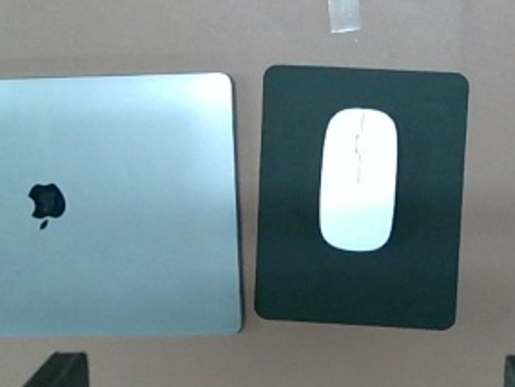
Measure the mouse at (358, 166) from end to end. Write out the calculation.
Actual size ≈ 11.5 cm
Edges: (353, 251), (362, 108)
Size in the image = √((362 − 353)² + (251 − 108)²) = 143 px
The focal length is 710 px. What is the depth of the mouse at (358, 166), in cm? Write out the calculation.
Distance from the camera = focal length × actual size ÷ size in the image = 710 × 11.5 ÷ 143 = 57.1 cm
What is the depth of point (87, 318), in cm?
57.3
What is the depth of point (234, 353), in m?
0.577
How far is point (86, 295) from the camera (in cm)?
57.0
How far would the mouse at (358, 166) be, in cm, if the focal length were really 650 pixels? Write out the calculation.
Distance from the camera = focal length × actual size ÷ size in the image = 650 × 11.5 ÷ 143 = 52.3 cm
